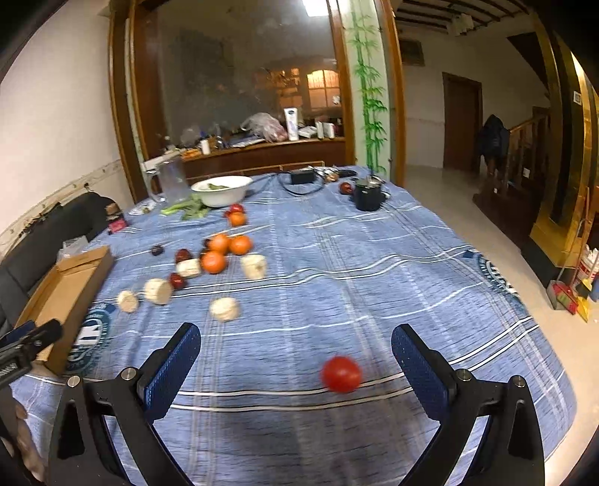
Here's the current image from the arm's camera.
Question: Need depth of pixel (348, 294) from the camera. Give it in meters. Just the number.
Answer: 0.249

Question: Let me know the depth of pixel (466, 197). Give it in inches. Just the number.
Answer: 94.6

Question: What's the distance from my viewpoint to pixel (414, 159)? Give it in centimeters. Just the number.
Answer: 365.6

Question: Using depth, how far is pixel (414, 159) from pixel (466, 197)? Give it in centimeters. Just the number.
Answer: 164.8

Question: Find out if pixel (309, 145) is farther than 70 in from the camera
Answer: nope

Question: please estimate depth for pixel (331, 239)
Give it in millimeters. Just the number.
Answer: 348

